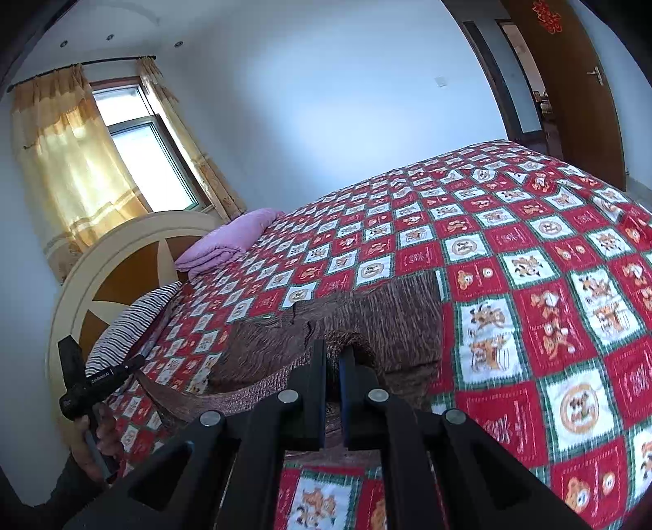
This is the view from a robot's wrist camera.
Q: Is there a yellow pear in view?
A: No.
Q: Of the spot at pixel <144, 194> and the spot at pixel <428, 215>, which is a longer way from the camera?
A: The spot at pixel <144, 194>.
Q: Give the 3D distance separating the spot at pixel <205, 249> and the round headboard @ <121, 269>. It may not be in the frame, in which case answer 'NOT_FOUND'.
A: 51.8 centimetres.
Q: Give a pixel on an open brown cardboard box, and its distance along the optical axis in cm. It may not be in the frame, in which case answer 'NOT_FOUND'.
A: NOT_FOUND
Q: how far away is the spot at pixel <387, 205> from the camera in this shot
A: 80.8 centimetres.
